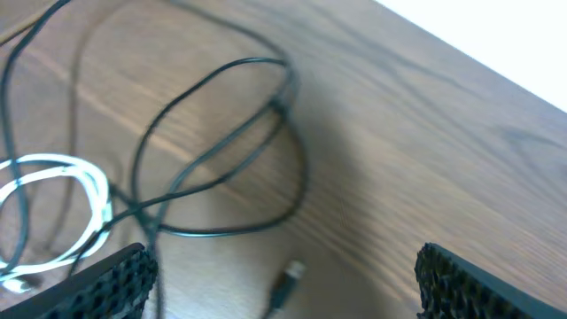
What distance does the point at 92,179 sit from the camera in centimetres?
24.7

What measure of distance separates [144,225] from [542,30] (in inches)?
19.01

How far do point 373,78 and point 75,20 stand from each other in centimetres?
34.0

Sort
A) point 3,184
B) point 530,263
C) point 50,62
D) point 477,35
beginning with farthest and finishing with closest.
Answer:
point 477,35
point 530,263
point 50,62
point 3,184

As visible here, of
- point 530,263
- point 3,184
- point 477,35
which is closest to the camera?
point 3,184

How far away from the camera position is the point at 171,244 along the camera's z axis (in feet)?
0.793

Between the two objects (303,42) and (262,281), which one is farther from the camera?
(303,42)

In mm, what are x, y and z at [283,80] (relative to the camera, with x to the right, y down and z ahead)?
(-3, -91, 329)

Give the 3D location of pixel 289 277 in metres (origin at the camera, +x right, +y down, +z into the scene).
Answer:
(0.003, 0.103, 0.250)

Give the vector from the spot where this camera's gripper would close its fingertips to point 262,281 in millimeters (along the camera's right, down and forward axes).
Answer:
(-19, 70, 150)

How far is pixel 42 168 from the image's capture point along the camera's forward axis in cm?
24.2

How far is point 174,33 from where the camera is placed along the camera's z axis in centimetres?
32.3

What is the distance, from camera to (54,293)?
6.2 centimetres

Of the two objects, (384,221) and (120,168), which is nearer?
(120,168)

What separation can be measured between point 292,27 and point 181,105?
17.4cm

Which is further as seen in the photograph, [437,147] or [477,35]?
[477,35]

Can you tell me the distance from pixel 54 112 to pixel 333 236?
28.4 centimetres

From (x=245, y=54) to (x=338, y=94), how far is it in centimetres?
11.7

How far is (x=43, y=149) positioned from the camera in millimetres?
249

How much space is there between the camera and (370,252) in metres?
0.273

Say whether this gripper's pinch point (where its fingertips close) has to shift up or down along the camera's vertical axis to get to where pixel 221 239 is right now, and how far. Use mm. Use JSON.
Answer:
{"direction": "down", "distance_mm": 36}

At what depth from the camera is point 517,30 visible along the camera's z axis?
0.351 m

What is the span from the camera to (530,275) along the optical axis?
0.297 meters

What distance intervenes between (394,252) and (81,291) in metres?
0.267

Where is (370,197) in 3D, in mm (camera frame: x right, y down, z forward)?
(87, 38, 295)

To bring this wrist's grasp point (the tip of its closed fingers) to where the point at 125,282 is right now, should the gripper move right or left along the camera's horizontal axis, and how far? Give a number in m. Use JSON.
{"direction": "left", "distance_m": 0.047}

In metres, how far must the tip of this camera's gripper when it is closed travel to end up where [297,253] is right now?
0.172
